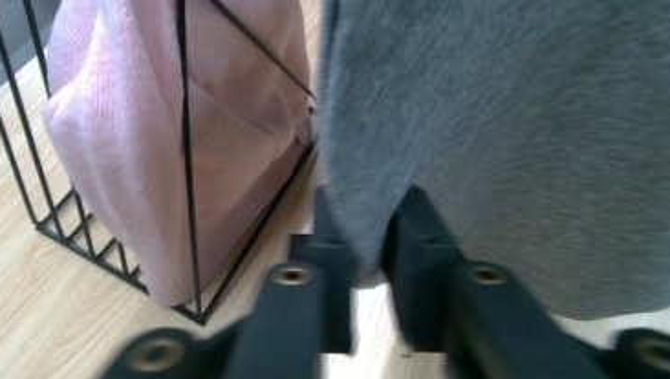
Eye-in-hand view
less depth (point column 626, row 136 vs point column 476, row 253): point column 626, row 136
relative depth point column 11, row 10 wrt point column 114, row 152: 126.9 centimeters
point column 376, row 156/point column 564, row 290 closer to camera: point column 376, row 156
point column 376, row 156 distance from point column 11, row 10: 190.9 centimeters
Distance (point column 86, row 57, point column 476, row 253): 17.5 centimeters
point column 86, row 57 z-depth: 15.0 centimeters
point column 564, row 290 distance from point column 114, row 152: 19.1 centimeters
